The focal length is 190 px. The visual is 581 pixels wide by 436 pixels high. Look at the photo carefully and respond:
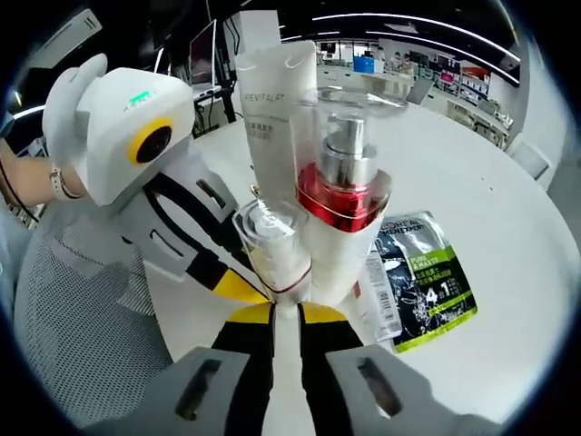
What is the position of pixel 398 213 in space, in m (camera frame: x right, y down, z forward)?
(0.148, -0.007, 0.226)

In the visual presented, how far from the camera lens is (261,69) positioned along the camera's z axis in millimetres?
72

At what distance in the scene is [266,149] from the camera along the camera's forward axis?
0.10 m

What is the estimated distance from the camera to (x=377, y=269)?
0.15 meters

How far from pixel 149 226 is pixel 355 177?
0.12 meters

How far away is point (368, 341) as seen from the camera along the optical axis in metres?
0.13

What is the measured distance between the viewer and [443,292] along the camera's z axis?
14.0 cm

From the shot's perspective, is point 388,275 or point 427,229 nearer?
point 388,275

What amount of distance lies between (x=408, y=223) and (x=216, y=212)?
0.22 m

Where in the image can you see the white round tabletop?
(508, 291)

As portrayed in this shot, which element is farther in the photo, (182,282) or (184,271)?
(182,282)

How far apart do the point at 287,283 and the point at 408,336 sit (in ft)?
0.44

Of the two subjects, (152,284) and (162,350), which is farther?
(152,284)

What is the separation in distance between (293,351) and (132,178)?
0.560ft

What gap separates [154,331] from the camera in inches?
5.83

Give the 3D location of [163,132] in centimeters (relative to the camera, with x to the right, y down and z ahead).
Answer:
(-5.6, -3.9, 6.7)

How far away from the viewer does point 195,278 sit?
111 mm

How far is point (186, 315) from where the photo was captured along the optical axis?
16.2 centimetres
